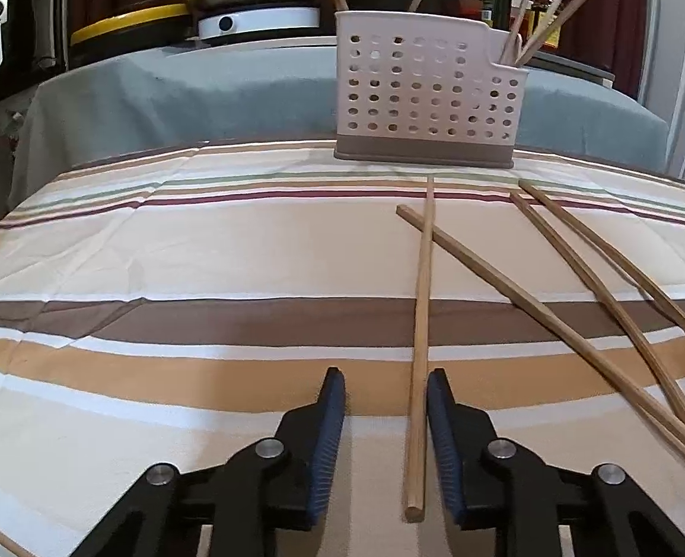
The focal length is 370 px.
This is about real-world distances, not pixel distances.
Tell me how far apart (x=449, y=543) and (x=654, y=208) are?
1.298 feet

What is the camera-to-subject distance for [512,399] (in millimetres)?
123

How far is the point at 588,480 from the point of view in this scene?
58 mm

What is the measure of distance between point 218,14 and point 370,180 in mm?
533

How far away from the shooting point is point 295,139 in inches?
16.34

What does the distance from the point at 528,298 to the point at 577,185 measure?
0.773 ft

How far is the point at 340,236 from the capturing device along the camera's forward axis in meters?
0.224

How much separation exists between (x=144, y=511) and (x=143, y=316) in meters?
0.135

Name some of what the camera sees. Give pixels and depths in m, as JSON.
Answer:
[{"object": "perforated utensil holder", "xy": [427, 91], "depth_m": 0.298}, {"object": "desk", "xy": [149, 263], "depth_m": 0.207}, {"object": "striped beige-and-brown tablecloth", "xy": [178, 275], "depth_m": 0.196}, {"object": "chopstick", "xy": [420, 334], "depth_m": 0.151}]

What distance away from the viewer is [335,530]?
0.090 meters

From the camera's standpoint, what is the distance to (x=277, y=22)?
0.545 m

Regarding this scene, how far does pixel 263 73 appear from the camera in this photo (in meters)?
0.498

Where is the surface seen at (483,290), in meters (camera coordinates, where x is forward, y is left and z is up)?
(0.177, -0.072, -0.006)

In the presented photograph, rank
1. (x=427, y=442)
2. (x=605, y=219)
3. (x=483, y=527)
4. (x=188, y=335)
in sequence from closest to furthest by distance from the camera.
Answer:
(x=483, y=527) → (x=427, y=442) → (x=188, y=335) → (x=605, y=219)

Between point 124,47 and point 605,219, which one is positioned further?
point 124,47

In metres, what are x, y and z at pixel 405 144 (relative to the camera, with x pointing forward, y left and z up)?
(0.332, -0.058, 0.130)

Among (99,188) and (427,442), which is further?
(99,188)

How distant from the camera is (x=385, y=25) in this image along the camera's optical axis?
0.264 m
